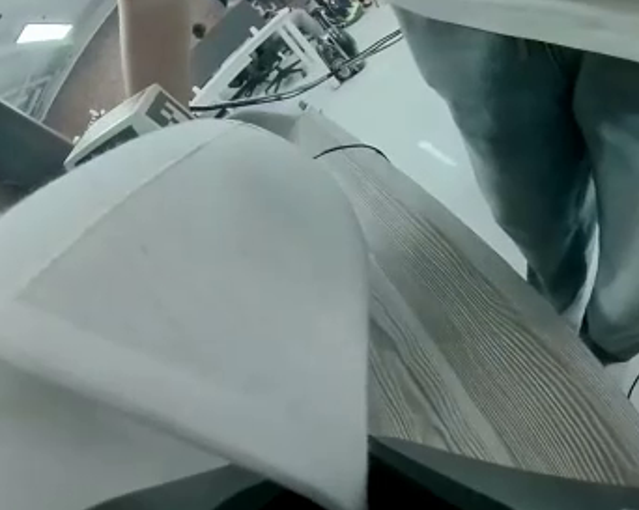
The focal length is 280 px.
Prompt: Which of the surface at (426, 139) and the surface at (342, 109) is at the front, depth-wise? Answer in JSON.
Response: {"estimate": "surface at (426, 139)"}

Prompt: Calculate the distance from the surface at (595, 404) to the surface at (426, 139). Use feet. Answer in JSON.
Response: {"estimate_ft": 5.0}

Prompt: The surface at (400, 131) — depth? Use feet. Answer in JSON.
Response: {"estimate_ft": 5.1}

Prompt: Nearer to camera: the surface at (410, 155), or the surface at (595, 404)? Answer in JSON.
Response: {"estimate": "surface at (595, 404)"}

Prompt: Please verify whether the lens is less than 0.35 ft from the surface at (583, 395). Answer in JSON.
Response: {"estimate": false}

